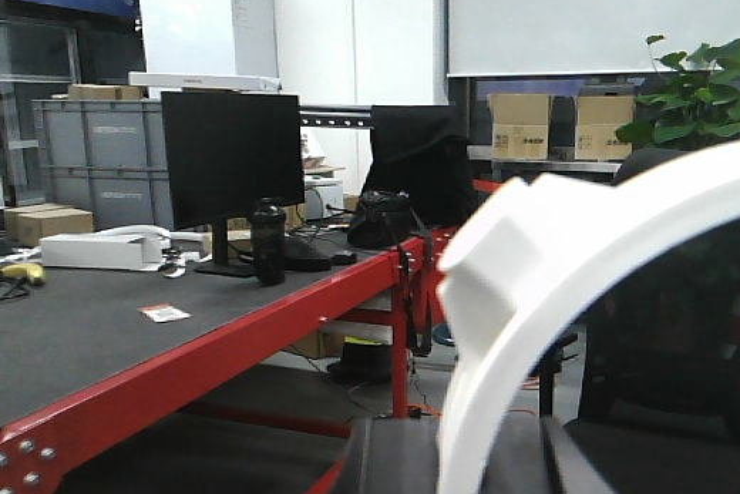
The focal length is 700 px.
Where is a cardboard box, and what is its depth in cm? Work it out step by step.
Position in the image: (64, 221)
Endpoints: (17, 231), (93, 219)
Span in the image = √((93 − 17)² + (231 − 219)²) = 77 px
Physical span ≈ 21.9 cm
Depth = focal length × physical span / span in the image = 700 × 21.9 / 77 = 199.1 cm
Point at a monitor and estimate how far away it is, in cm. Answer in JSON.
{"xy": [232, 144], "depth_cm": 191.7}
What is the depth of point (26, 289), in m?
1.751
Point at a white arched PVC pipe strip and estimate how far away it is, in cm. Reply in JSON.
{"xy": [522, 268], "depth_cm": 8.3}
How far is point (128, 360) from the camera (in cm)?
125.1
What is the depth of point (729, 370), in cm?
183.4
